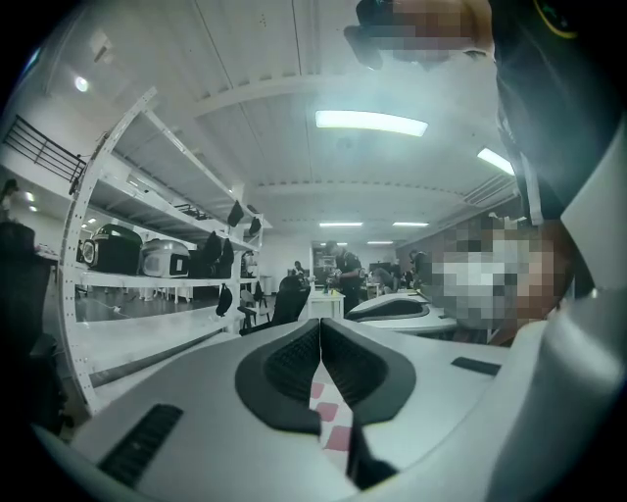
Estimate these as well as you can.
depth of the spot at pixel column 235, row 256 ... 2.11 metres
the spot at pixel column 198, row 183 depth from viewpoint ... 1.05 metres
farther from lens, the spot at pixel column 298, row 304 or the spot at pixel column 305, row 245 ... The spot at pixel column 305, row 245
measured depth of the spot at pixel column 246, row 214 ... 1.73 metres
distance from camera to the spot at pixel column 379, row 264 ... 5.52 metres
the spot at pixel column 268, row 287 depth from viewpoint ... 5.22 metres
